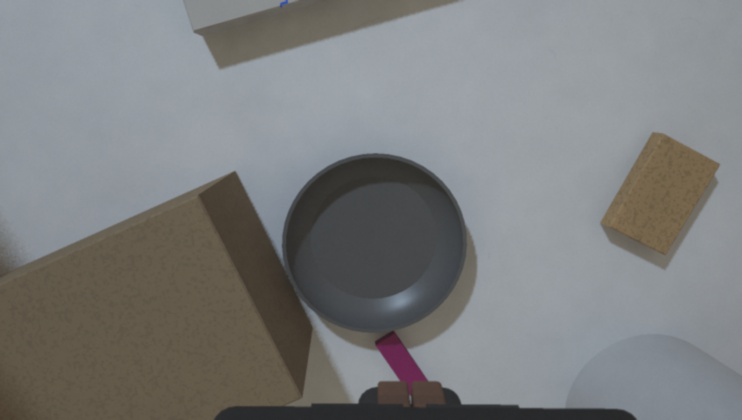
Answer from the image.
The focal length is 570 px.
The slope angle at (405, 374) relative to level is 0°.
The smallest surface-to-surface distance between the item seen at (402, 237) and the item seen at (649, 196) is 7.6 cm.
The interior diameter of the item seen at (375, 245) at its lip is 9.0 cm.
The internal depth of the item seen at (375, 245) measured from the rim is 1.4 cm.
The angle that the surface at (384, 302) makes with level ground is 32°.
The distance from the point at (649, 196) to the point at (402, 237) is 12.9 cm.
